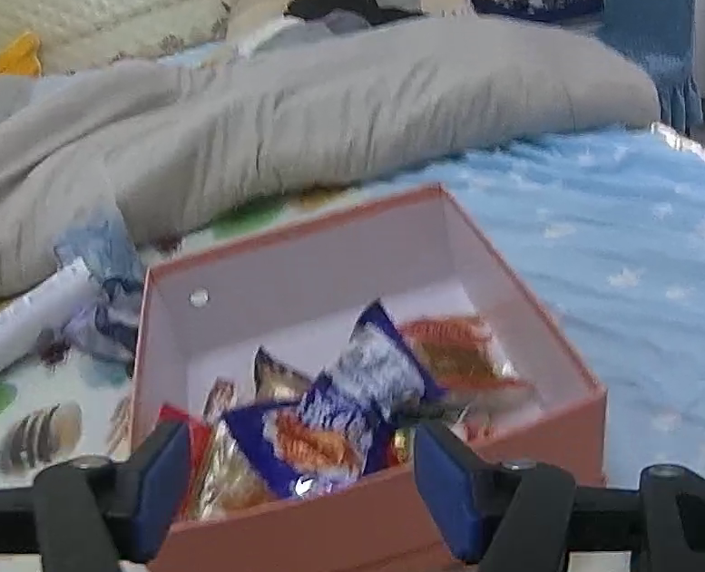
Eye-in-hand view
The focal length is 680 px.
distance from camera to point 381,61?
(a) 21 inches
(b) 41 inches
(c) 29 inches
b
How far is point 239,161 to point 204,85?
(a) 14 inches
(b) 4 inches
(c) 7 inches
a
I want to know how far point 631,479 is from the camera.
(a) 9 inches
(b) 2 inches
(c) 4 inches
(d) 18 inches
d
